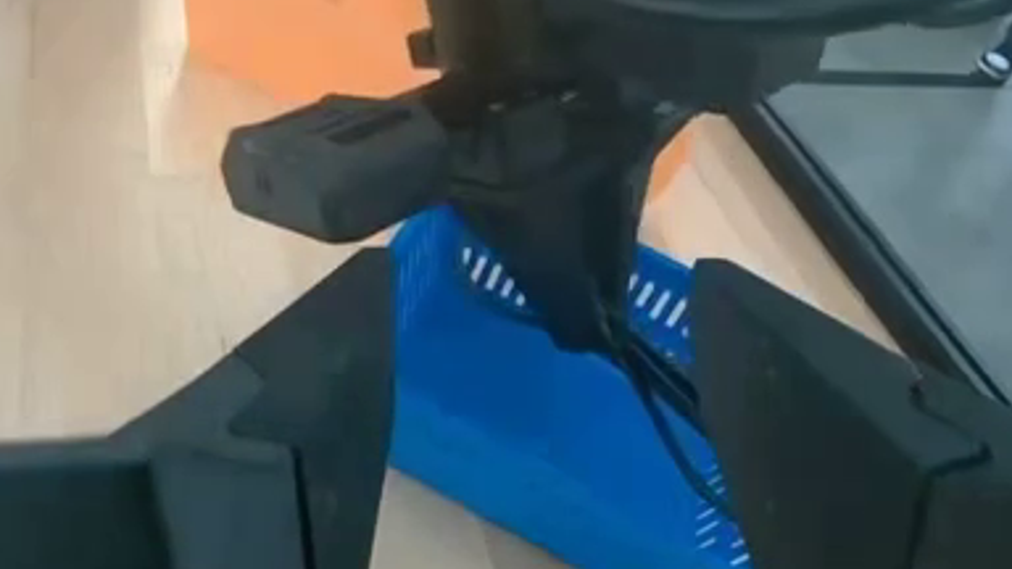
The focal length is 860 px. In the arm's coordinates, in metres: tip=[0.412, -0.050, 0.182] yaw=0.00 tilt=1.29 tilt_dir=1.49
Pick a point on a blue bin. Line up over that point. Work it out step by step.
Blue bin: pixel (499, 385)
Going straight down, the gripper lands: below the picture
Offset right in the picture ≈ 0.046 m
Offset up in the picture ≈ 0.139 m
Picture right, in the arm's axes = (cos(yaw), sin(yaw)) = (cos(0.00), sin(0.00)) = (1.000, 0.000)
Picture up, in the arm's axes = (-sin(yaw), cos(yaw)) = (0.000, 1.000)
Move = offset right × picture right + offset up × picture up = 0.046 × (1.000, 0.000) + 0.139 × (0.000, 1.000) = (0.046, 0.139) m
New position = tip + move = (0.412, -0.050) + (0.046, 0.139) = (0.458, 0.089) m
Distance to move = √(0.046² + 0.139²) = 0.146 m
Lined up before moving (within 0.02 m)? 0.146 ≥ 0.02, so no
